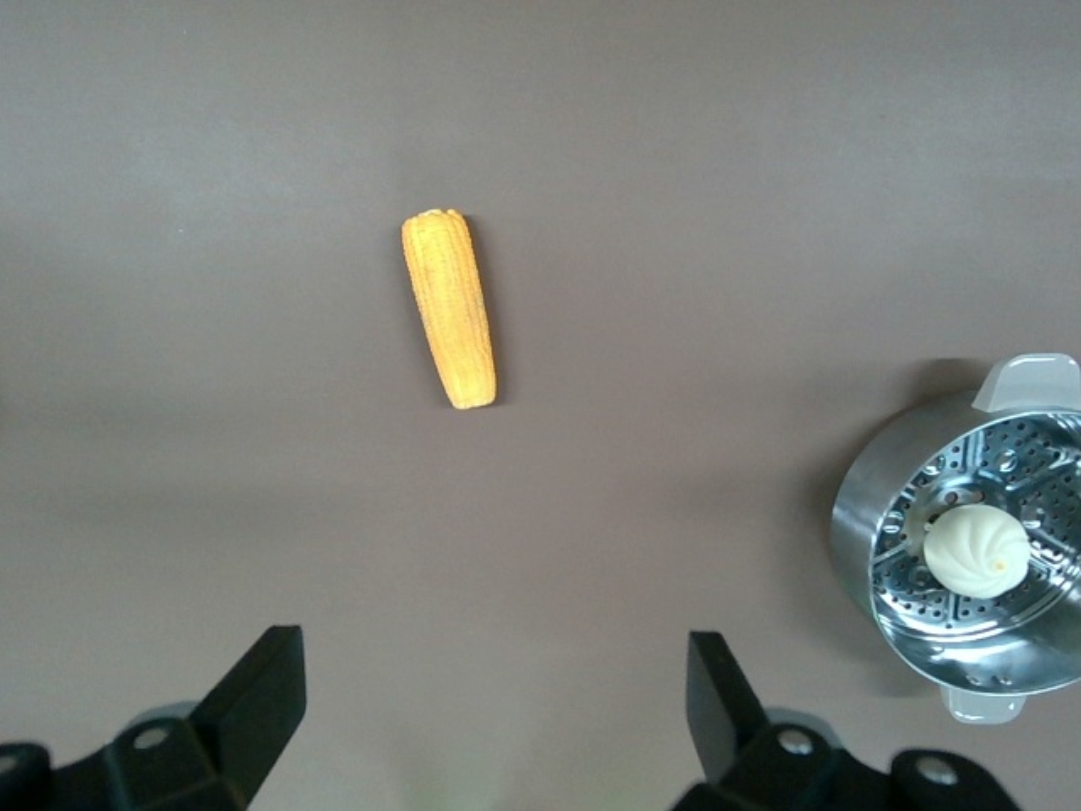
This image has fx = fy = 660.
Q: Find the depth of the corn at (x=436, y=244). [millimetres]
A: 484 mm
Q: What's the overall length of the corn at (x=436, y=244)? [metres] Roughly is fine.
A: 0.15 m
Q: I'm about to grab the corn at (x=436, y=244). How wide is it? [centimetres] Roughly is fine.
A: 5 cm
